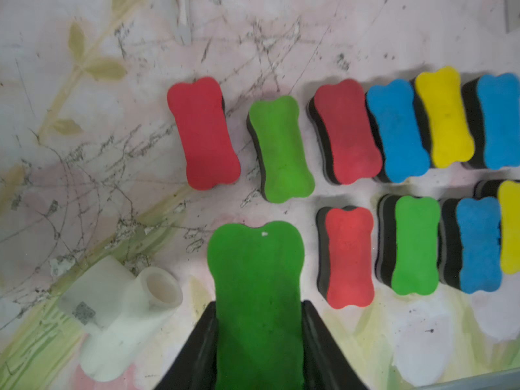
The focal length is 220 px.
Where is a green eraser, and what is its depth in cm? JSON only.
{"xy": [255, 270], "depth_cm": 8.3}
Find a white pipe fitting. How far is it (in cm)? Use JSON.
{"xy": [121, 310], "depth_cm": 13.2}
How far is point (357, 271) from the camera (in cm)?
16.4
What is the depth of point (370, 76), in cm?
18.3
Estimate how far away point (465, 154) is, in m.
0.17
